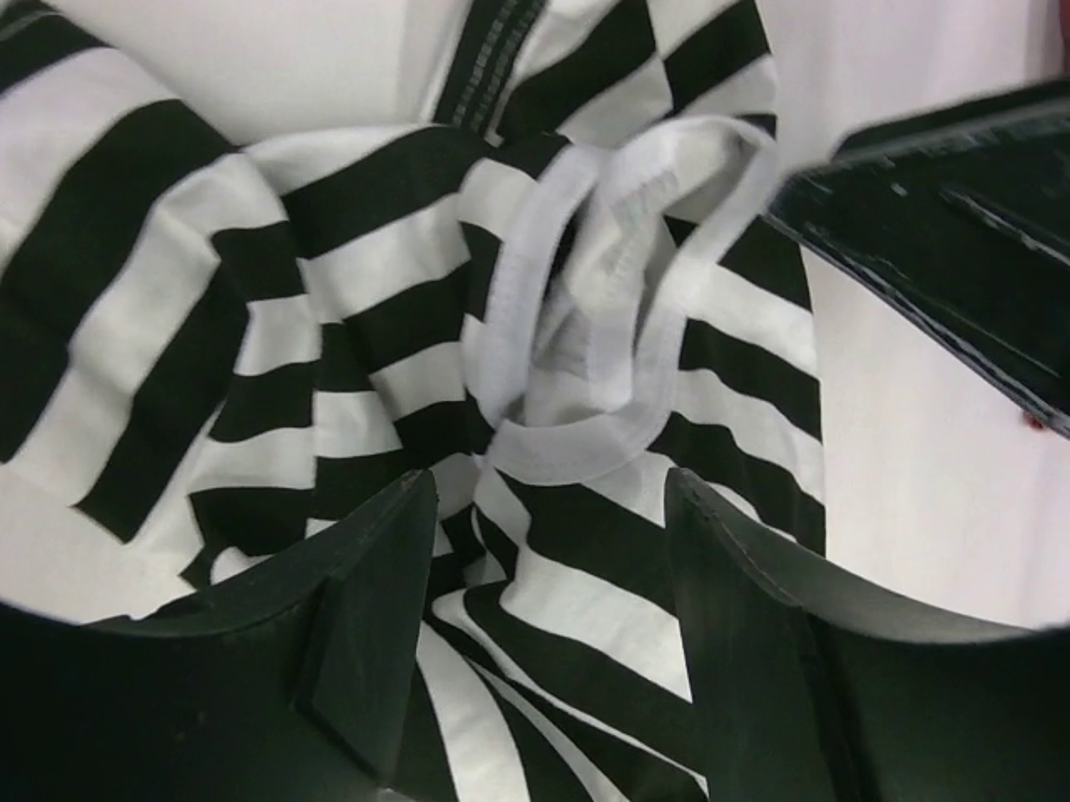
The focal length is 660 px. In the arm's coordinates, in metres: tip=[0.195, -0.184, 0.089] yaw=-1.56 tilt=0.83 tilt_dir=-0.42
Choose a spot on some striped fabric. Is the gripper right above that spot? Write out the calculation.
Striped fabric: at (270, 326)
Spot straight below the gripper: (527, 474)
Gap right in the image ≈ -0.056 m
Gap up in the image ≈ 0.037 m
Image right, in the arm's axes = (cos(yaw), sin(yaw)) = (cos(-1.56), sin(-1.56)) = (0.011, -1.000)
Image up, in the arm's axes = (-sin(yaw), cos(yaw)) = (1.000, 0.011)
Move = gap right × image right + gap up × image up = -0.056 × (0.011, -1.000) + 0.037 × (1.000, 0.011) = (0.036, 0.056) m
New position = tip + move = (0.195, -0.184) + (0.036, 0.056) = (0.231, -0.128) m
Length of the move = √(0.036² + 0.056²) = 0.067 m
Lined up (within 0.02 m)? 0.067 ≥ 0.02, so no
